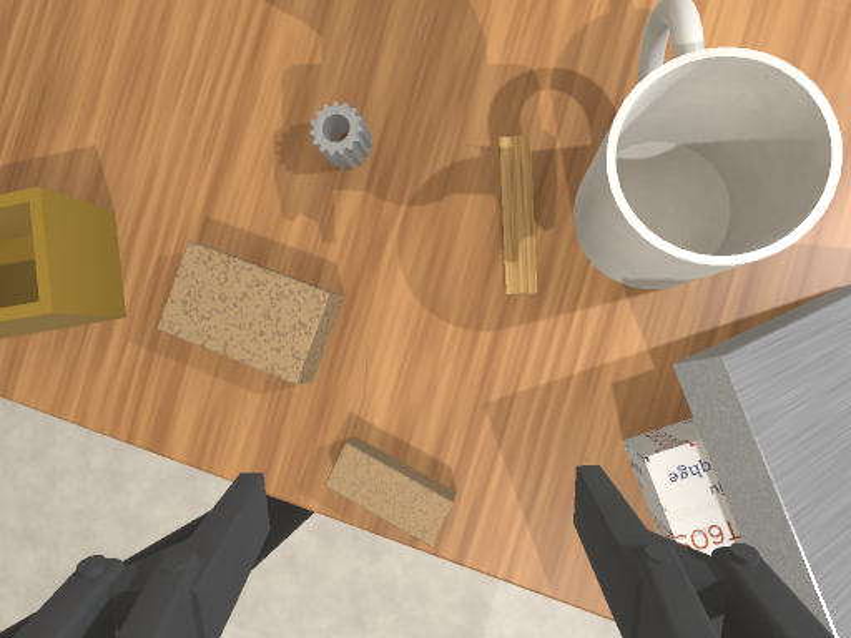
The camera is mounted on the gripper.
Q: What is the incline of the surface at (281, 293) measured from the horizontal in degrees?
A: Approximately 0°
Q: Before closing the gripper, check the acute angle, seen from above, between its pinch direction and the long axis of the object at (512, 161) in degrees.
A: Approximately 89°
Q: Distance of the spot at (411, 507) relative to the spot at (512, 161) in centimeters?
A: Approximately 16.7 centimetres
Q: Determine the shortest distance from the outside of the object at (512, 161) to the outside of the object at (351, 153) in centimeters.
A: Approximately 6.3 centimetres
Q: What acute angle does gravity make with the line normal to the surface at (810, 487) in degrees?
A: Approximately 32°
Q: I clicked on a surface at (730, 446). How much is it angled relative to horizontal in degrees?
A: Approximately 58°
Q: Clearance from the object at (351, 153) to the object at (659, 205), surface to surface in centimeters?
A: Approximately 10.4 centimetres
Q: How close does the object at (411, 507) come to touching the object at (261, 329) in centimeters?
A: Approximately 3.4 centimetres
